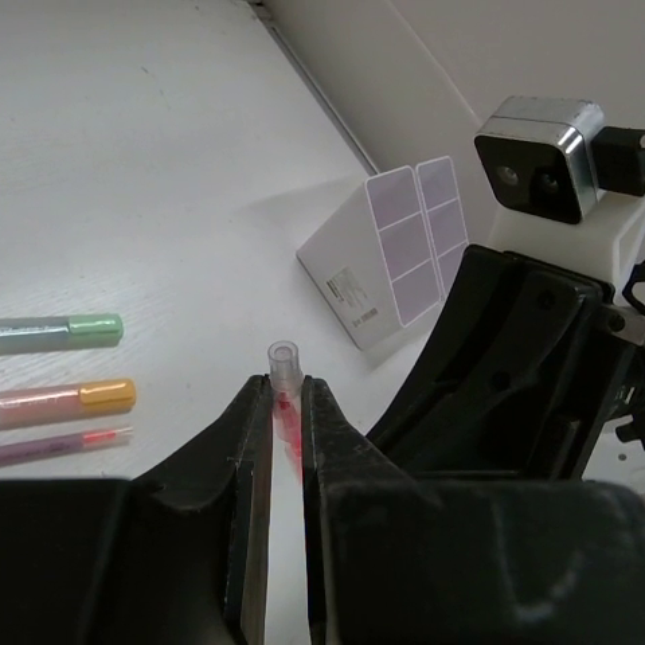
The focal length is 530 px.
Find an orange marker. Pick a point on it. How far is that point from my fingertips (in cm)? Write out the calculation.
Where the fingertips would meet: at (290, 387), depth ~ 14.9 cm
Orange marker: at (50, 402), depth ~ 37.9 cm
Forward = object depth - fingertip depth = 37.9 - 14.9 = 23.0 cm
Right of the fingertips ~ -18.4 cm
Down from the fingertips ~ 3.6 cm
Straight-line distance = sqrt(forward**2 + right**2 + down**2) = sqrt(23.0**2 + (-18.4)**2 + 3.6**2) = 29.7 cm
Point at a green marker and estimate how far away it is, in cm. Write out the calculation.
Location: (38, 331)
Edge pixels: (38, 317), (40, 350)
Span in pixels = sqrt((40 - 38)**2 + (350 - 317)**2) = 33 px
Actual span ~ 2.6 cm
Depth = focal length * actual span / span in pixels = 530 * 2.6 / 33 = 41.8 cm
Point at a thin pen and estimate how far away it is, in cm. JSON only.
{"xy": [45, 448], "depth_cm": 37.0}
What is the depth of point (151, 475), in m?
0.082
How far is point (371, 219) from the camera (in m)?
0.526
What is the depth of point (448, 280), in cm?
64.7
